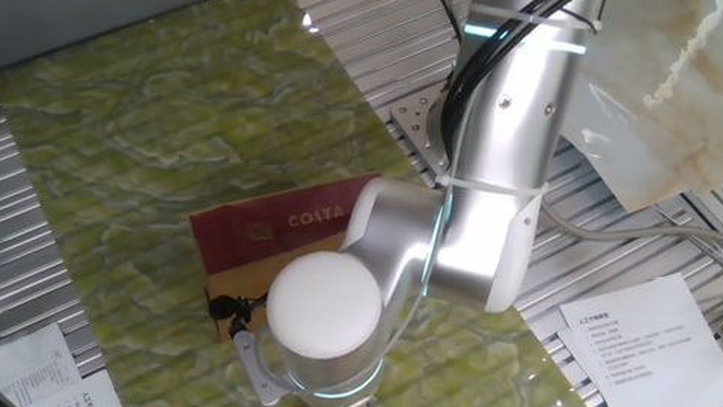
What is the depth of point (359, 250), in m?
0.549
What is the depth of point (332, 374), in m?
0.595
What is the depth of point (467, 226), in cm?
60.2
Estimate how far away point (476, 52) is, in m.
0.566
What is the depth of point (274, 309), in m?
0.533
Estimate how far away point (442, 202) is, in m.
0.624
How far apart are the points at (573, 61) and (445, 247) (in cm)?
18.4
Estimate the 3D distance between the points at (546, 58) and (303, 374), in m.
0.331
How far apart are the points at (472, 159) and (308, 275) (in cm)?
17.5
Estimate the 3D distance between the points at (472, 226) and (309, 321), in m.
0.176
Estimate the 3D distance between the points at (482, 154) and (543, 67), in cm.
8.2
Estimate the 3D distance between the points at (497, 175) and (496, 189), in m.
0.012
